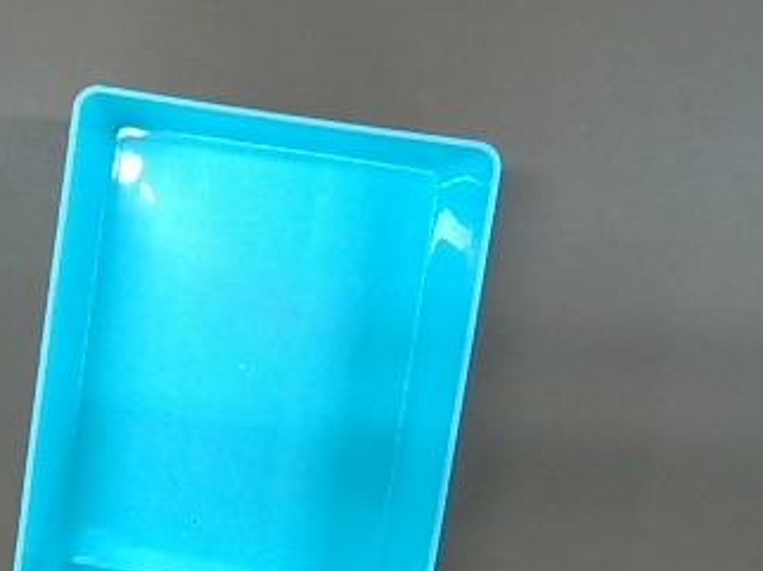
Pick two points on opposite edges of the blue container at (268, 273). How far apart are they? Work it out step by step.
Physical span ≈ 24.6 cm
Opposite edges: (41, 359), (457, 416)
Apparent span = √((457 - 41)² + (416 - 359)²) = 420 px
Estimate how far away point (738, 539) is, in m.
0.647
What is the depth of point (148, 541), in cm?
63.4
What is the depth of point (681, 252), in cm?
62.8
